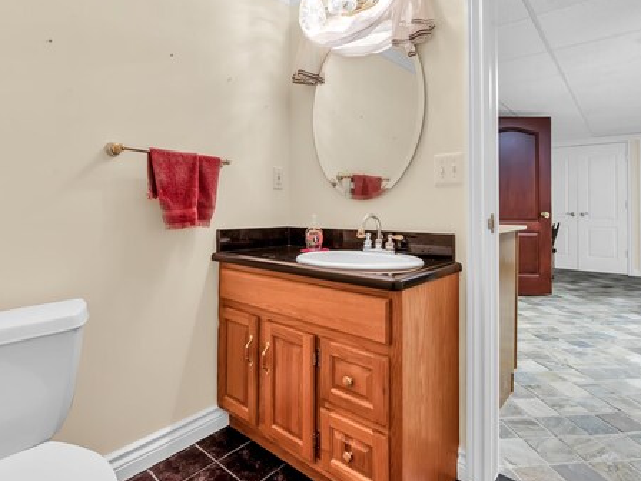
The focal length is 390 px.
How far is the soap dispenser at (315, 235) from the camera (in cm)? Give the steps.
Endpoints: (314, 214), (314, 251)
Physical size ≈ 18.1 cm
Size in pixels = 251 - 214 = 37 px
Distance from the camera = focal length * physical size / size in pixels = 390 * 18.1 / 37 = 190.8 cm
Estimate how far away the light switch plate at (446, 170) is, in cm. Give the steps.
Endpoints: (448, 152), (448, 185)
Physical size ≈ 13.2 cm
Size in pixels = 185 - 152 = 33 px
Distance from the camera = focal length * physical size / size in pixels = 390 * 13.2 / 33 = 156.0 cm
